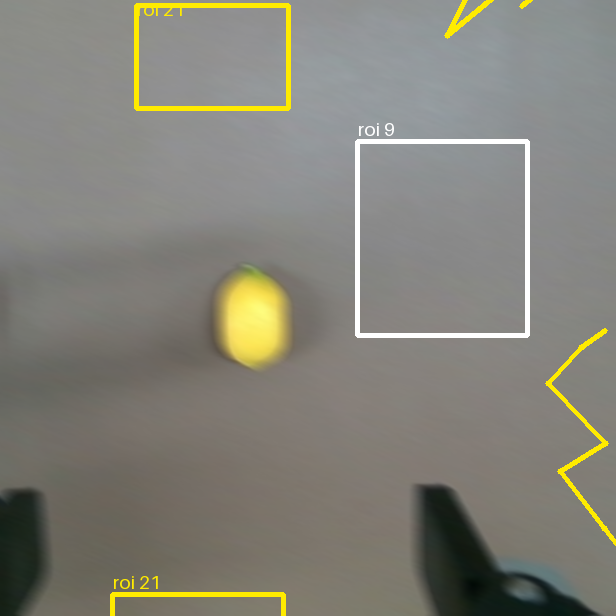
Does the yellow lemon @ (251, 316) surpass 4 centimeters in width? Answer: Yes
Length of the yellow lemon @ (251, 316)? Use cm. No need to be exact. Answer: 9 centimeters
